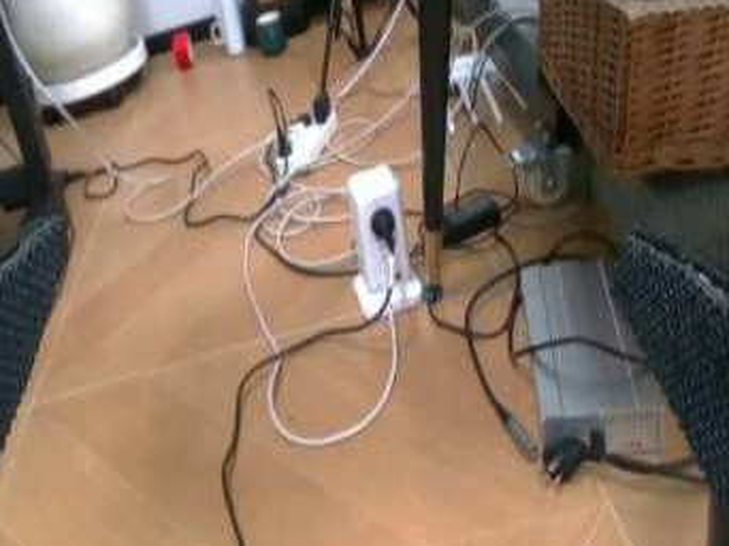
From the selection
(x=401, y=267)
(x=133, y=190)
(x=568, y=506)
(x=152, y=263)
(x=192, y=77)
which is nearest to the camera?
(x=568, y=506)

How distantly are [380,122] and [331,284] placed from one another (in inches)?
20.08

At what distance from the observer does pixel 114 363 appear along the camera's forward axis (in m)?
1.149

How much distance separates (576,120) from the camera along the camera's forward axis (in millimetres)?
1090

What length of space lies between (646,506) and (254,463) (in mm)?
468

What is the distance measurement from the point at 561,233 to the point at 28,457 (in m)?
0.887

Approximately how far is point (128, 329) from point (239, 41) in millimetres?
1254

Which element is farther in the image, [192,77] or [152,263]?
[192,77]

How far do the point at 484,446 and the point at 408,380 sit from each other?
149 millimetres

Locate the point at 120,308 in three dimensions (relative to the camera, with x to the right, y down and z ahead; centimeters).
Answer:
(-46.1, 4.9, 127.4)

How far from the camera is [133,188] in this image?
166.2 cm

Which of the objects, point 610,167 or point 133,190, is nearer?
point 610,167

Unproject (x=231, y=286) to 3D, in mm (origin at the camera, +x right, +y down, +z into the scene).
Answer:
(-242, 17, 1250)

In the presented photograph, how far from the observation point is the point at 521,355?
37.73 inches

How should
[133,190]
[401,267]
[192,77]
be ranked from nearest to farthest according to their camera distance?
[401,267] < [133,190] < [192,77]

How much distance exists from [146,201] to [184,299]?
42.1cm

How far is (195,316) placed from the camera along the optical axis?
1.203 metres

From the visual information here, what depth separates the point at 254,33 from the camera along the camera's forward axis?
2282 mm

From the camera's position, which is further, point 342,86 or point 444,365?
point 342,86

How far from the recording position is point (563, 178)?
48.64 inches

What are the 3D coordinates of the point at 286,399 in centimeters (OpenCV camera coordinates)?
(-11.2, 13.7, 100.7)

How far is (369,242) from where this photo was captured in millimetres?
1066

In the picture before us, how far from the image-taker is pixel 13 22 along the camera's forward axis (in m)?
2.036
